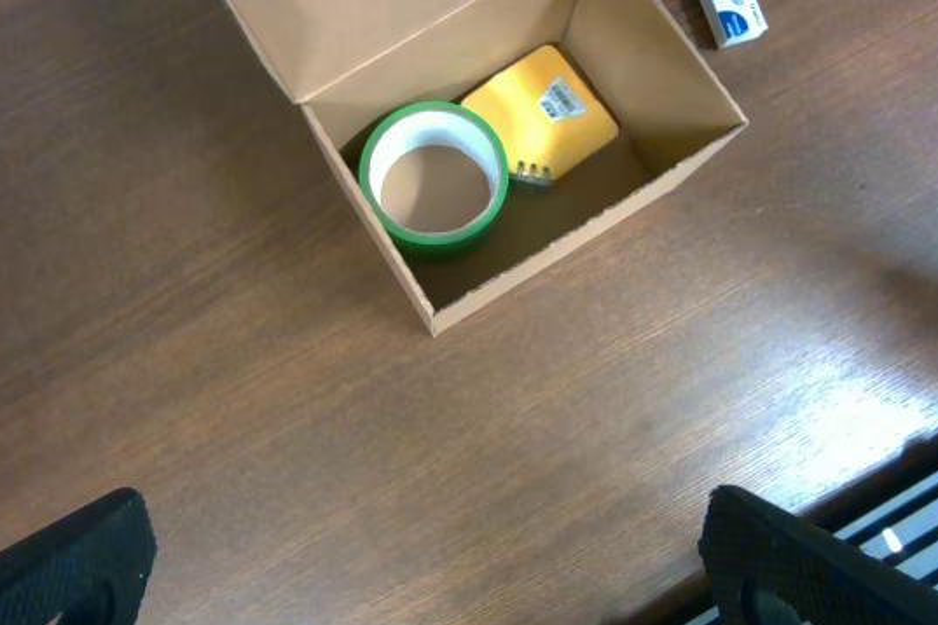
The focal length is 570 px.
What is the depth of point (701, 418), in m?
0.37
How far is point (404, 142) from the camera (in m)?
0.38
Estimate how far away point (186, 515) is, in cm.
36.8
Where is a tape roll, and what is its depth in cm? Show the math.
Position in the image: (423, 124)
Opposite edges: (394, 112), (478, 238)
Apparent size = sqrt((478 - 394)^2 + (238 - 112)^2) = 151 px
True size: about 9.4 cm
Depth = focal length * true size / apparent size = 570 * 9.4 / 151 = 35.5 cm
